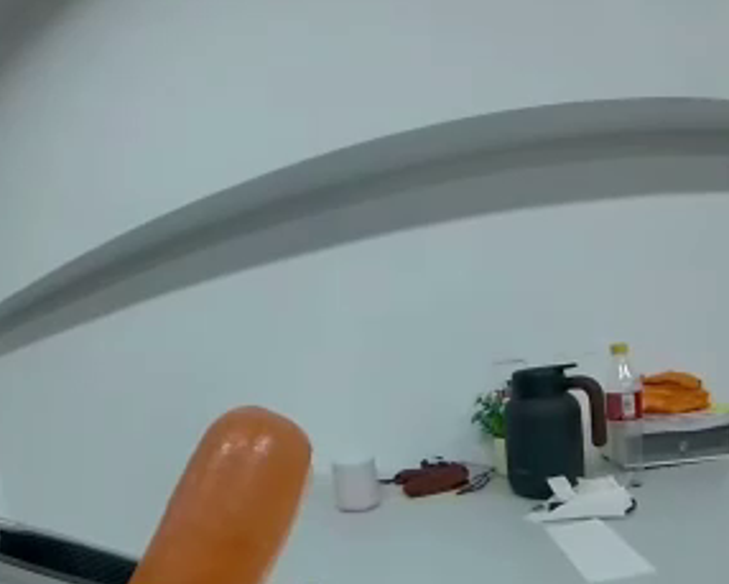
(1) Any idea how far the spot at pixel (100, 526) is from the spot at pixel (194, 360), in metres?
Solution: 0.783m
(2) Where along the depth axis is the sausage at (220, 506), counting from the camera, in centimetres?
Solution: 10.2cm
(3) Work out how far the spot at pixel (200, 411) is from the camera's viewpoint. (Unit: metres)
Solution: 0.977m
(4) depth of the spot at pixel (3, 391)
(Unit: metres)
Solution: 1.235m
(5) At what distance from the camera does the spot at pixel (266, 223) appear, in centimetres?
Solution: 101.8cm
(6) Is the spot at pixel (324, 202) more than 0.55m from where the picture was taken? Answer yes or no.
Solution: yes
